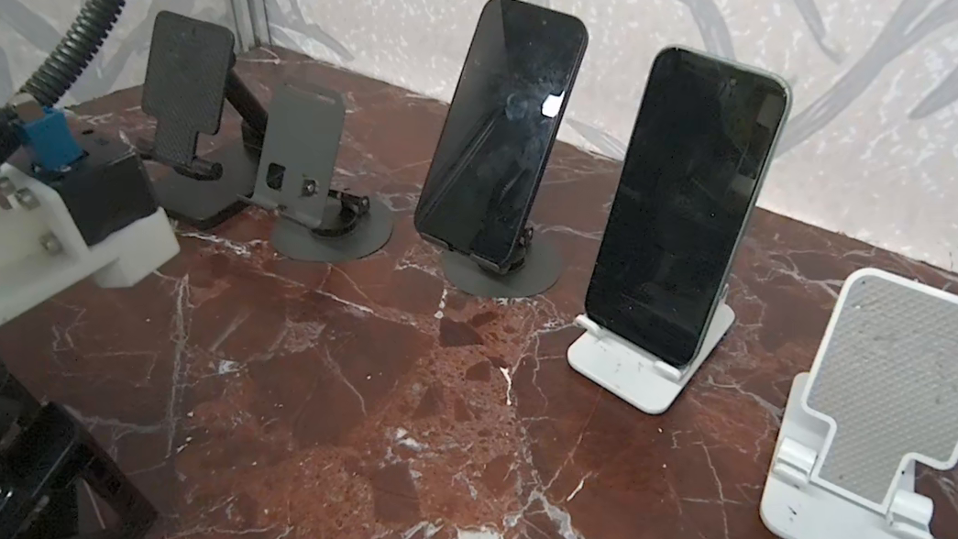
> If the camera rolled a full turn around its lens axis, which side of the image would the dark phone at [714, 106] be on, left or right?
right
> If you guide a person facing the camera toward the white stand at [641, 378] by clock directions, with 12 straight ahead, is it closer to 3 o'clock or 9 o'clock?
9 o'clock
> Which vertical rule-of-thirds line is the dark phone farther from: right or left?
left
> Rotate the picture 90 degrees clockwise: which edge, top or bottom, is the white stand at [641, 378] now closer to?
bottom
